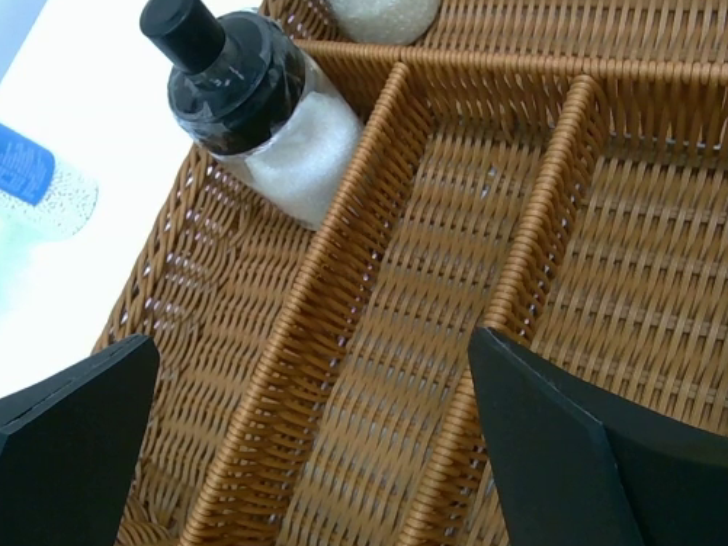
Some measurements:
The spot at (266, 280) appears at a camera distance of 0.324 m.
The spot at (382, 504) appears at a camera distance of 0.253 m.
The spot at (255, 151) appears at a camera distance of 0.241 m.
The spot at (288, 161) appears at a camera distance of 0.252 m.
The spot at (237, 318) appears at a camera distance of 0.322 m.
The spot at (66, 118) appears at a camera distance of 0.490 m.
